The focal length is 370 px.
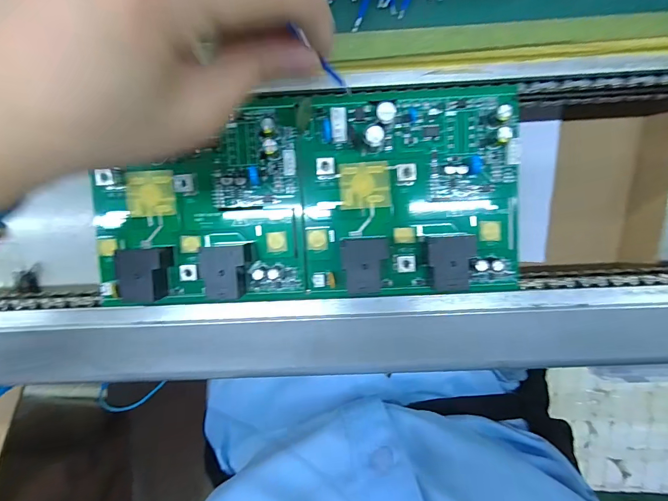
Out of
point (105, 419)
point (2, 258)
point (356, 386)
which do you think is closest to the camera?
point (356, 386)

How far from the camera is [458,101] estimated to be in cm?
22.2

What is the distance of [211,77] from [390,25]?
5.11 inches

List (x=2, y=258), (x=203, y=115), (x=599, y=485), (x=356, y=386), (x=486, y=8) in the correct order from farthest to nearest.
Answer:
1. (x=599, y=485)
2. (x=2, y=258)
3. (x=356, y=386)
4. (x=486, y=8)
5. (x=203, y=115)

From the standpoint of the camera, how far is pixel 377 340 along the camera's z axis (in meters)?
0.236

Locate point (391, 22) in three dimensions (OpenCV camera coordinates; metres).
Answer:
(0.032, -0.126, 0.207)

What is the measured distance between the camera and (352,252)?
21.4 cm

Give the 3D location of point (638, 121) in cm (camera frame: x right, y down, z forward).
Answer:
(25.8, -10.9, 31.6)

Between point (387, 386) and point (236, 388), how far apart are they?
0.155 m

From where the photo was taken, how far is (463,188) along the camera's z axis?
227 millimetres

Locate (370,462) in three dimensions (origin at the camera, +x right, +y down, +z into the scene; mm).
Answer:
(20, 118, 208)

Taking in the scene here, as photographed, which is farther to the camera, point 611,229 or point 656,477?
point 656,477

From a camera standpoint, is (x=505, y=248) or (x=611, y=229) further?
(x=611, y=229)

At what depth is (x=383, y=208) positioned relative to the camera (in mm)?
230

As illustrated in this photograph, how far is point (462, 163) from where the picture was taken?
0.733 feet

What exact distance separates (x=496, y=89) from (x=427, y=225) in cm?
9.0

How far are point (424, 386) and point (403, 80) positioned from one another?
240 millimetres

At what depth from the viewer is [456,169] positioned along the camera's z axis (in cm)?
22.2

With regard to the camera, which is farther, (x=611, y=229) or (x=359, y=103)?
(x=611, y=229)

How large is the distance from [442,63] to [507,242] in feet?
0.367

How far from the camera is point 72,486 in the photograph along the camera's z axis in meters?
0.390

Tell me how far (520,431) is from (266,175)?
309 millimetres

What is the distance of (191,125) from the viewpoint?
4.95 inches
